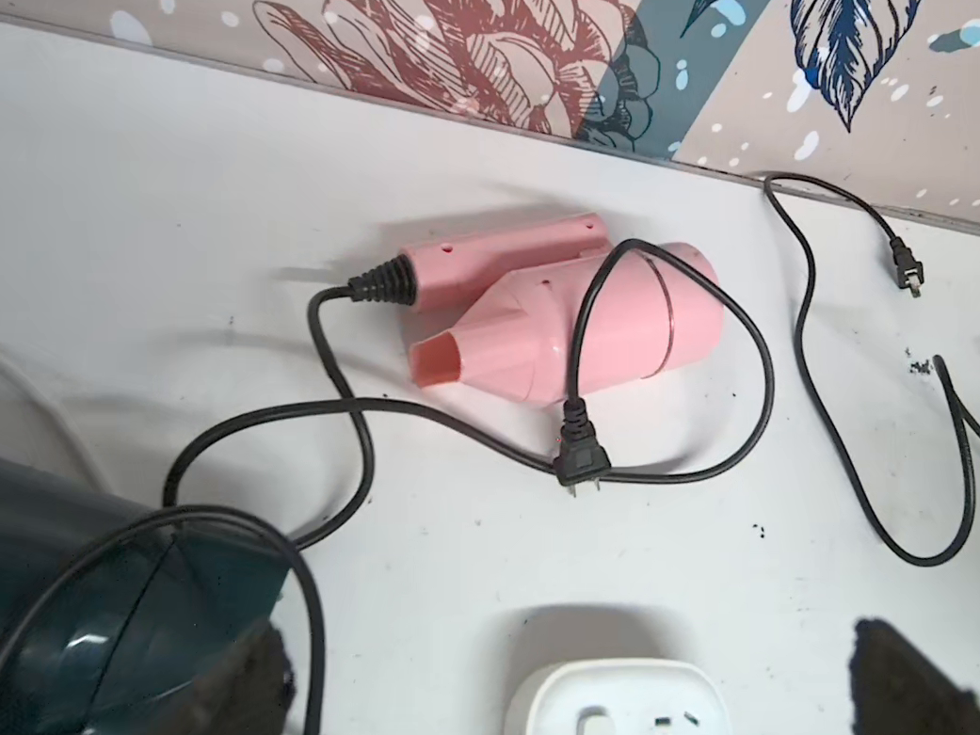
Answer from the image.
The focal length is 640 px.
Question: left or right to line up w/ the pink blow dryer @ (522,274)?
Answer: left

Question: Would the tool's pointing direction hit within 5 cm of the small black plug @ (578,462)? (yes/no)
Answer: no

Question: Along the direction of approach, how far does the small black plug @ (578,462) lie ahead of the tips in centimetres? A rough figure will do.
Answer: 18

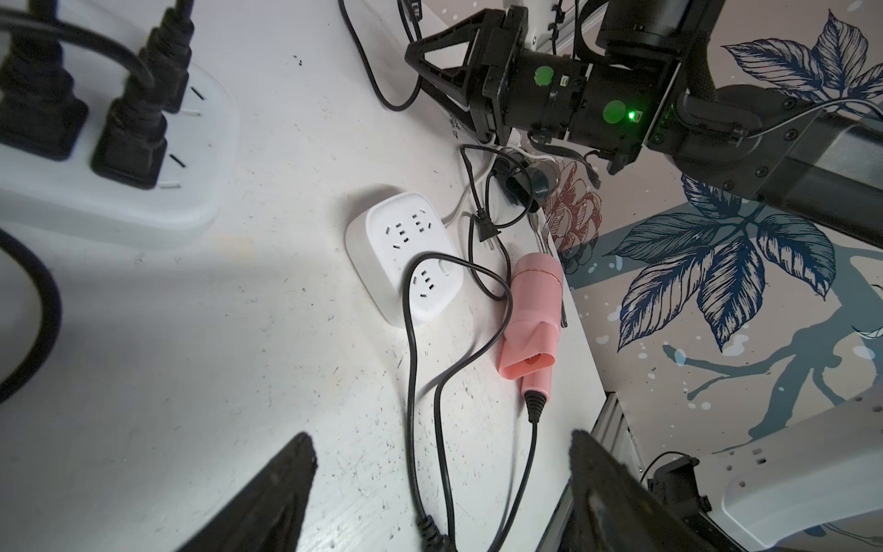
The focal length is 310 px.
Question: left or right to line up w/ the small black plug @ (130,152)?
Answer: left

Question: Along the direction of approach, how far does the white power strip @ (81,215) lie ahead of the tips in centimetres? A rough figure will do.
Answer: 5

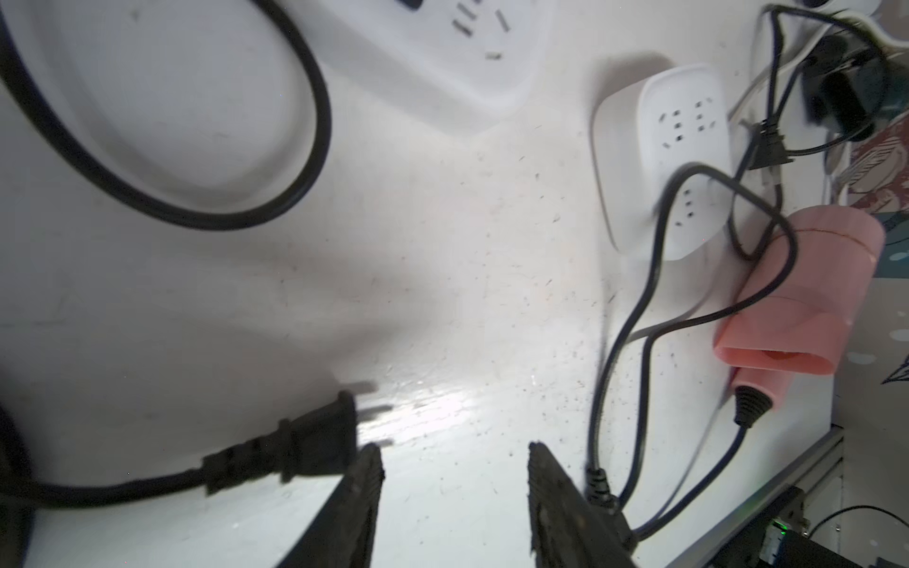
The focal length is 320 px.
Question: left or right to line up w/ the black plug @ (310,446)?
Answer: left

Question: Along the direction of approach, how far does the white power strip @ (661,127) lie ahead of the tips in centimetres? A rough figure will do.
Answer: 12

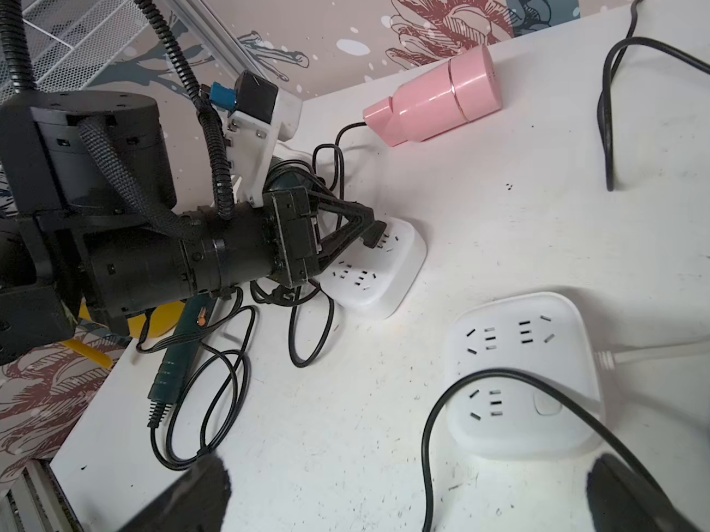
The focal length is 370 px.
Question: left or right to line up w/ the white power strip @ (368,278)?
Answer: left

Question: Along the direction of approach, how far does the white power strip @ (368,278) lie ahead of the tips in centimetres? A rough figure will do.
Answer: 25

